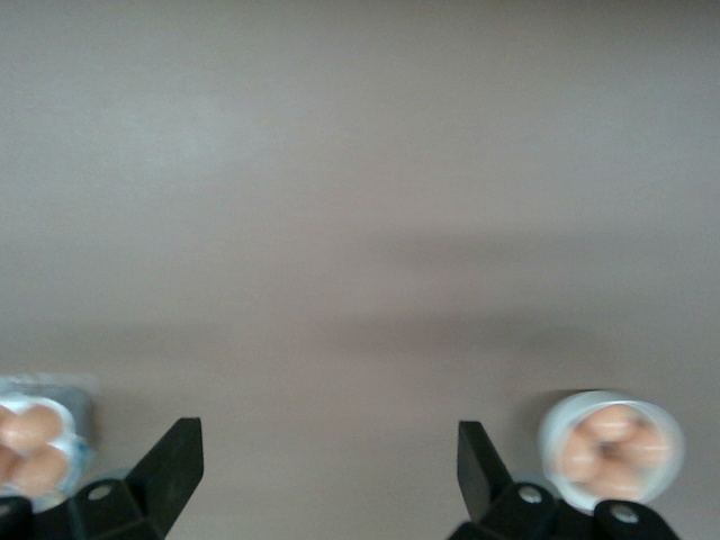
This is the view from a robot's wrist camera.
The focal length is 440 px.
[request] Figure out whether the brown egg @ (36, 426) lies left or right of the hand. Answer in JSON.
[reply] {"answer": "left"}
[request] How far should the end effector advance along its axis to be level with the brown egg @ (36, 426) in inches? Answer in JSON.
[reply] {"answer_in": 8.9}
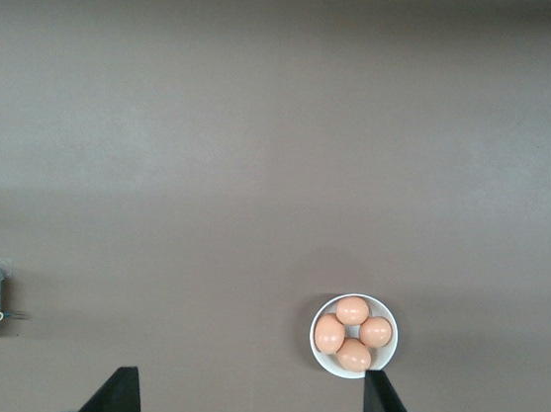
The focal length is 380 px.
[request] Figure out whether the bowl @ (382, 355) lies left or right of the hand. Answer in JSON.
[reply] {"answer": "right"}
[request] How far should the end effector advance along its axis to be level with the bowl @ (382, 355) in inches? Answer in JSON.
[reply] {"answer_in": 13.8}
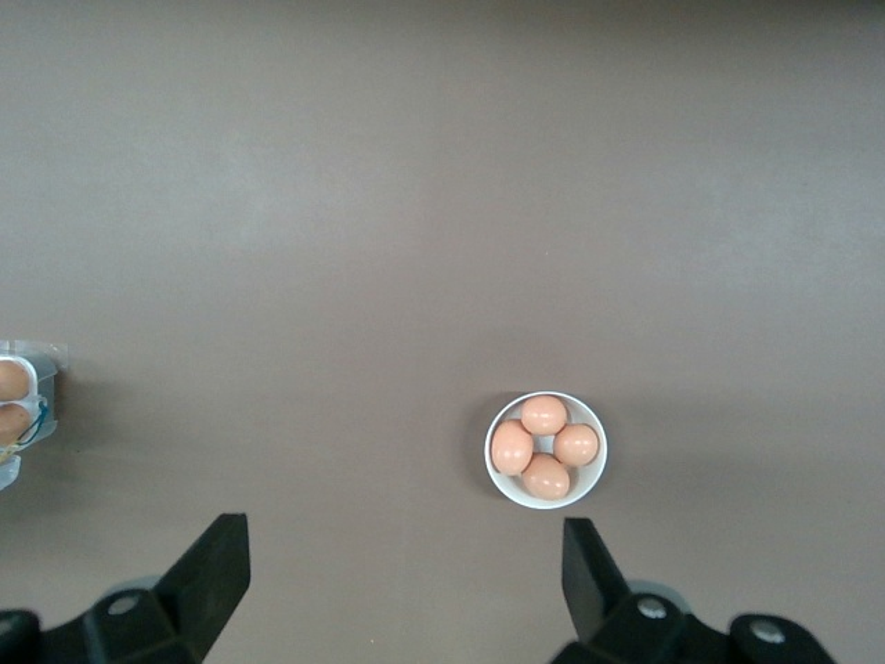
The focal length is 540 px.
[request] Figure out whether the bowl @ (585, 476) lies left or right of the hand. Answer in JSON.
[reply] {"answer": "right"}
[request] How far should the end effector advance along its axis to be level with the bowl @ (585, 476) in inches? Answer in JSON.
[reply] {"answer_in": 14.0}
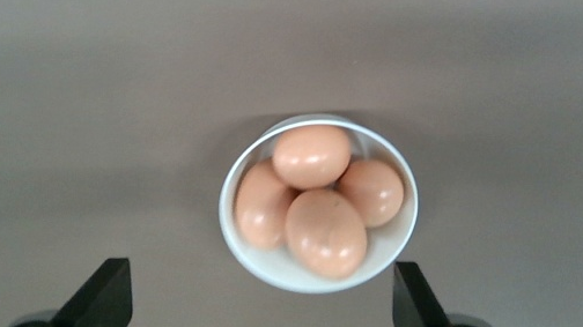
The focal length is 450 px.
[request] Figure out whether the brown egg @ (324, 228) lies left or right of the hand. Answer in JSON.
[reply] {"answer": "right"}
[request] How far should the end effector advance along its axis to be level with the bowl @ (275, 267) in inches? Answer in JSON.
[reply] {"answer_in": 4.7}
